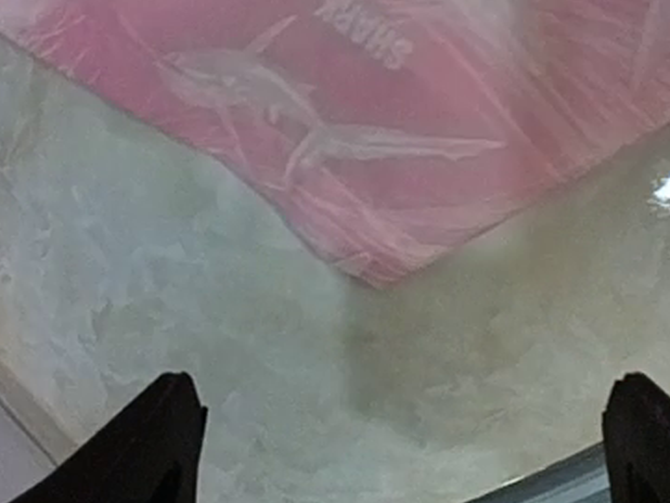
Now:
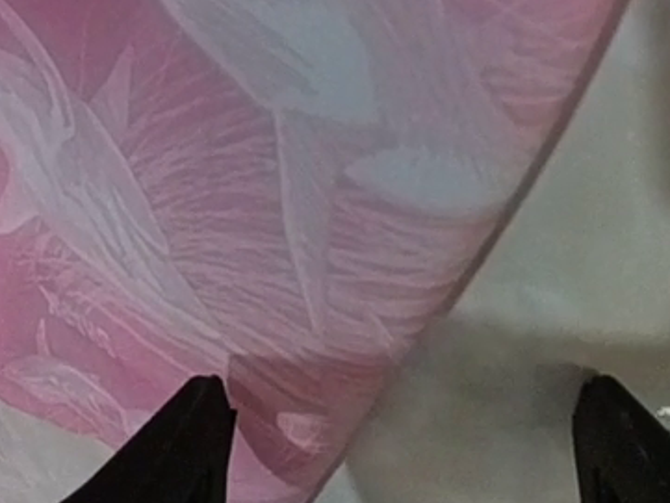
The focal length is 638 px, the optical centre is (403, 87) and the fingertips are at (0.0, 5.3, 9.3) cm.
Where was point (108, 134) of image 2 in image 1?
out of view
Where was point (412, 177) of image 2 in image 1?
out of view
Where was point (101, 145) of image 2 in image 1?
out of view
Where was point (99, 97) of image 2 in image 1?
out of view
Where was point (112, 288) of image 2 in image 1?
[453, 10]
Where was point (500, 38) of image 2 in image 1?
out of view
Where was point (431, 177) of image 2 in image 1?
out of view
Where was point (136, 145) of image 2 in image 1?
out of view
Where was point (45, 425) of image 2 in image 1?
[132, 131]
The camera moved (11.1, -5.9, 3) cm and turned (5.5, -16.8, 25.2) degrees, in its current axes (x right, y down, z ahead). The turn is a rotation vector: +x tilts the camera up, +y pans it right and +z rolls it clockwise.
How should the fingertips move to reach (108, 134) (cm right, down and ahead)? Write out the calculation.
In image 1: out of view, so can't triangulate
Estimated depth: about 11.4 cm
Right of the camera: about -5.7 cm
Down from the camera: about 0.9 cm
From the fingertips = (right, down, depth) - fingertips = (-5.7, 0.9, 11.4) - (0.0, 5.3, 9.3) = (-5.7, -4.4, 2.1) cm
Between the fingers? no
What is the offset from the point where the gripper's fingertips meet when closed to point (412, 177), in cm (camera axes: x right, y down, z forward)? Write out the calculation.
In image 1: out of view, so can't triangulate
Estimated depth: about 9.6 cm
Right of the camera = (x - centre x) * depth / focal length = (412 - 403) * 9.6 / 638 = 0.1 cm
Down from the camera = (y - centre y) * depth / focal length = (177 - 87) * 9.6 / 638 = 1.4 cm
From the fingertips = (right, down, depth) - fingertips = (0.1, 1.4, 9.6) - (0.0, 5.3, 9.3) = (0.1, -3.9, 0.3) cm
Between the fingers? no
